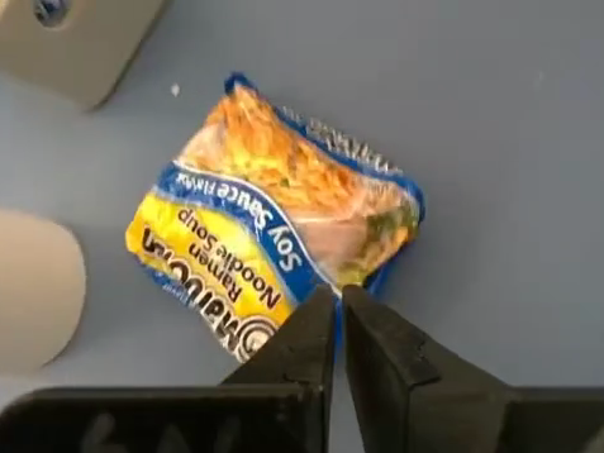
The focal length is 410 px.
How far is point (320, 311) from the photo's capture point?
0.282ft

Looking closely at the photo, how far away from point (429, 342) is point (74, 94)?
0.874ft

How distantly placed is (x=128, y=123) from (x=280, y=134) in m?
0.135

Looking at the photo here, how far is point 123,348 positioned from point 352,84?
19.5 centimetres

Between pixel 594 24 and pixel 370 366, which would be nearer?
pixel 370 366

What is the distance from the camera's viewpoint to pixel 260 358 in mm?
66

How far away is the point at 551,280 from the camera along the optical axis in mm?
168

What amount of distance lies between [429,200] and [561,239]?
0.056m

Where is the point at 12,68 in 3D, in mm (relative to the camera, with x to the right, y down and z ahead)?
(-156, -84, 218)

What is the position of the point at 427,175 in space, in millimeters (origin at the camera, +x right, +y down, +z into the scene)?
(59, -24, 193)

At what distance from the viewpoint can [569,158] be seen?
17.4cm

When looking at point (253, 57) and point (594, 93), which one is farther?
point (253, 57)

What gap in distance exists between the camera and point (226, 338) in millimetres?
171

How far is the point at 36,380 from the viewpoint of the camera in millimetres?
251

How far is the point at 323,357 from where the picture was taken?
0.066 meters

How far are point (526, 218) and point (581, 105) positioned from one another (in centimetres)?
5.4

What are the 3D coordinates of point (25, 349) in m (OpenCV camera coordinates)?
(-0.154, 0.069, 0.225)

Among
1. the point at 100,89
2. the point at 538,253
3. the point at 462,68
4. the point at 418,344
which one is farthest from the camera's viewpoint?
the point at 100,89

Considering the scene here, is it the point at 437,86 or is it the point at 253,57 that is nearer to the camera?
the point at 437,86

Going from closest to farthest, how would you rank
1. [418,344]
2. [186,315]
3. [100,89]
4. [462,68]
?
[418,344] < [462,68] < [186,315] < [100,89]

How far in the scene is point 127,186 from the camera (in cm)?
25.4

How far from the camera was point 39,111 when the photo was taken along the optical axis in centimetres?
29.7

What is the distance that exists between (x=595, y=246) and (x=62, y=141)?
1.035ft
